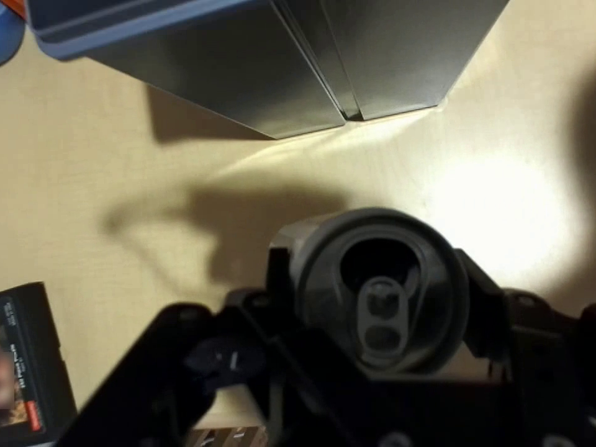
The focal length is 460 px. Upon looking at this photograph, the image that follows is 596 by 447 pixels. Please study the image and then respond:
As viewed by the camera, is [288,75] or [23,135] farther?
[23,135]

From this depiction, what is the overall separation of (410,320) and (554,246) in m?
0.400

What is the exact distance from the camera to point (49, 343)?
1.873ft

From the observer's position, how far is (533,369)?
0.299ft

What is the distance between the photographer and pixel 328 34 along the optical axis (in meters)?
0.230

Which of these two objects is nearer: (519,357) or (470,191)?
(519,357)

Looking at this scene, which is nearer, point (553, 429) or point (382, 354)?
point (553, 429)

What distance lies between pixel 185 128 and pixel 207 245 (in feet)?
0.476

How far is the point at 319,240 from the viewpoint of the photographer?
0.145 m

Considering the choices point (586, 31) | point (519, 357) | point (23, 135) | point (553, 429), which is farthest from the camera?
point (23, 135)

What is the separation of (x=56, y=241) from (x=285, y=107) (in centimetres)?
39.5

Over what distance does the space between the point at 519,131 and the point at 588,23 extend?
122 mm

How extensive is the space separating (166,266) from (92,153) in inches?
6.98

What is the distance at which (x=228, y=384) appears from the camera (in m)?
0.118

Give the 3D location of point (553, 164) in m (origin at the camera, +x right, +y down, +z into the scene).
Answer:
(0.258, -0.060, 0.473)

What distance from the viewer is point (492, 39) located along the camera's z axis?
0.483 meters

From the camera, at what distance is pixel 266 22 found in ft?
0.656

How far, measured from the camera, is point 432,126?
1.623 feet

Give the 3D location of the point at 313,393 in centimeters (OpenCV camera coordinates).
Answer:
(0.3, 3.1, 8.3)

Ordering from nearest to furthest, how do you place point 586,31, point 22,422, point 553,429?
point 553,429 → point 586,31 → point 22,422

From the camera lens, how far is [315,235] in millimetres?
147

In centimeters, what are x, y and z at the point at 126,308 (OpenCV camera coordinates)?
(-21.8, 10.8, 56.9)

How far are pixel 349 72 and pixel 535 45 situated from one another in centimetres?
27.9
